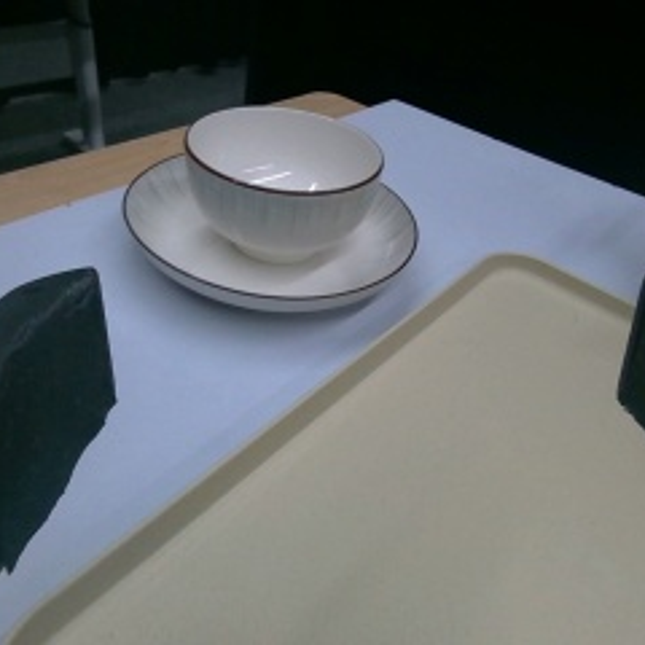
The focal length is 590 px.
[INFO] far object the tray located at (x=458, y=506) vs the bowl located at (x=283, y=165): The bowl.
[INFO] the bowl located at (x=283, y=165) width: 4.0 inches.
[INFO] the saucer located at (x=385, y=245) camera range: 14.7 inches.
